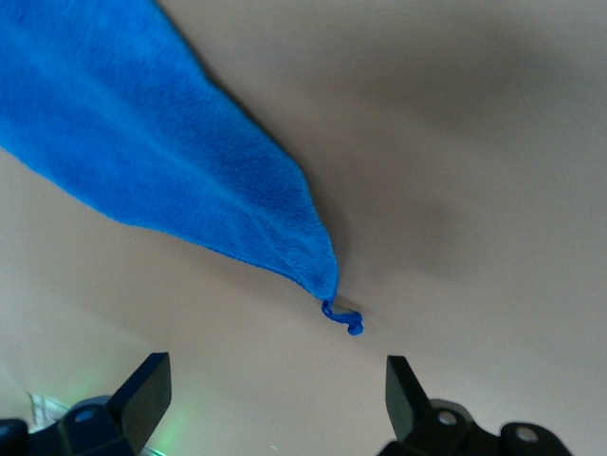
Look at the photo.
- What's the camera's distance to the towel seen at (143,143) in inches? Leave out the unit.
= 8.2
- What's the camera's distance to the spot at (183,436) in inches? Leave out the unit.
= 16.6
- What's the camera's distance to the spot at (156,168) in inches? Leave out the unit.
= 8.5
